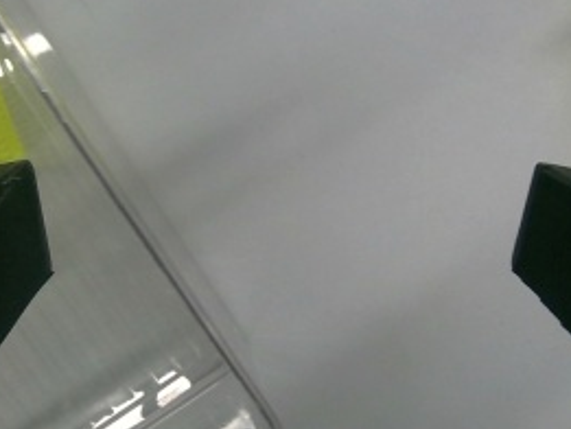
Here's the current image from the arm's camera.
* **pixel 320,36 camera range (centimeters):** 19.5
* **depth reading for pixel 226,386 (centimeters):** 19.8
* **camera depth of pixel 215,338 (centimeters):** 19.6
* **distance from camera to pixel 189,416 (centimeters):** 19.6
